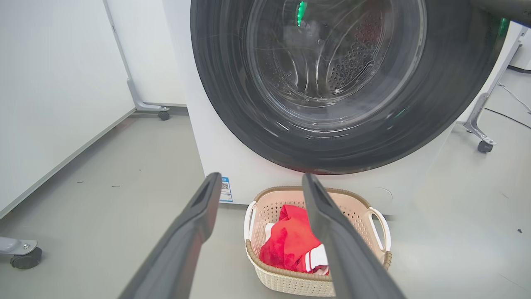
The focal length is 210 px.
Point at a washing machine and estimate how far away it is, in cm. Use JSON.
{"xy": [332, 84], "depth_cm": 41.3}
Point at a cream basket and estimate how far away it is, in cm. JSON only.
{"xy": [283, 280], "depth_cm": 33.6}
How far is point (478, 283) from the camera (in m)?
0.427
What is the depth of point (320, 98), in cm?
43.1
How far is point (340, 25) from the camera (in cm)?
35.5
